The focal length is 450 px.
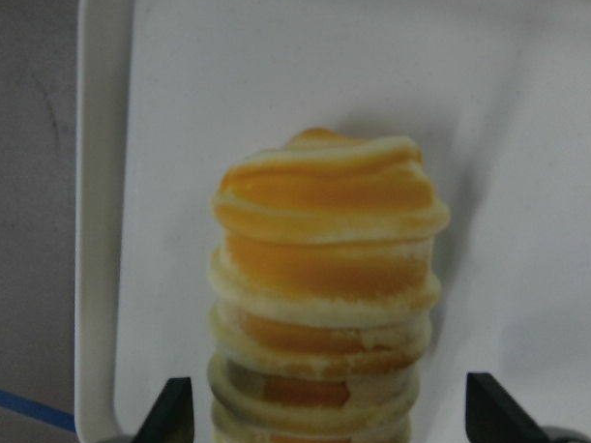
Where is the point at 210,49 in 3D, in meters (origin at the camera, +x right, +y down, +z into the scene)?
(-0.026, -0.053, 0.139)

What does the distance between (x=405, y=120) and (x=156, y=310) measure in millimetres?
115

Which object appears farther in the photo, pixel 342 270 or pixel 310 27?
pixel 310 27

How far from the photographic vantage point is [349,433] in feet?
0.402

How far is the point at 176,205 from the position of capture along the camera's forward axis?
158 mm

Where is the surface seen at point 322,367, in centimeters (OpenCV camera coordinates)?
(0.7, 3.7, 11.5)

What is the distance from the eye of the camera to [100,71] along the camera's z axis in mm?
141

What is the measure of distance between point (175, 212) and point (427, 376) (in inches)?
4.28

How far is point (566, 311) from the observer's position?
0.485 ft

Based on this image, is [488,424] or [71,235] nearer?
[488,424]

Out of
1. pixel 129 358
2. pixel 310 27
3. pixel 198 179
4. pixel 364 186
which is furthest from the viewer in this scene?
pixel 129 358

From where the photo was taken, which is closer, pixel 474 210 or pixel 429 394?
pixel 474 210

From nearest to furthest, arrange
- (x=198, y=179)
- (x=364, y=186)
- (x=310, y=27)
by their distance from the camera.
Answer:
(x=364, y=186) < (x=310, y=27) < (x=198, y=179)

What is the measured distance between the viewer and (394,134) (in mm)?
138

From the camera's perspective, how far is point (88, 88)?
0.140 meters

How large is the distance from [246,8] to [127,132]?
0.057 meters

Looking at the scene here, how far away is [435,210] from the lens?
11.6 cm

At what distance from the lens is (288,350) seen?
11.5cm

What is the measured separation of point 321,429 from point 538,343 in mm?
83

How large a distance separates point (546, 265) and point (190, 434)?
126 millimetres

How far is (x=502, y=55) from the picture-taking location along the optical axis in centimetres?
12.6

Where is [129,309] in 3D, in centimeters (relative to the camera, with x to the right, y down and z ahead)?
(-6.5, 3.4, 17.6)

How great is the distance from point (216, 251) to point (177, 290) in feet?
0.159
